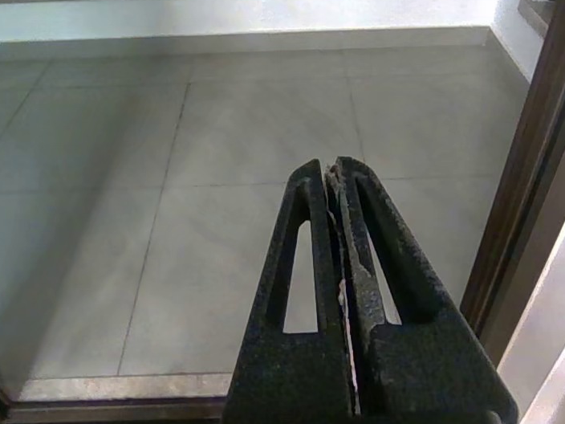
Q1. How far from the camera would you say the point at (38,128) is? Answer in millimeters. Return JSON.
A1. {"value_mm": 1548}

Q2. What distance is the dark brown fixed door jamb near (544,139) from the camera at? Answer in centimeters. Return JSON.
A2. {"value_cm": 58.7}

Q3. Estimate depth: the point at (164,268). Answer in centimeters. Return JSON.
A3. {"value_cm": 119.2}

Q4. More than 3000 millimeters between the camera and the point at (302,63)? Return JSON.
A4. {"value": false}

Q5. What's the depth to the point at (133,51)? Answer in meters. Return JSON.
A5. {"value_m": 1.778}

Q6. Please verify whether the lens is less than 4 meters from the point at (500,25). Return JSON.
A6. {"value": true}

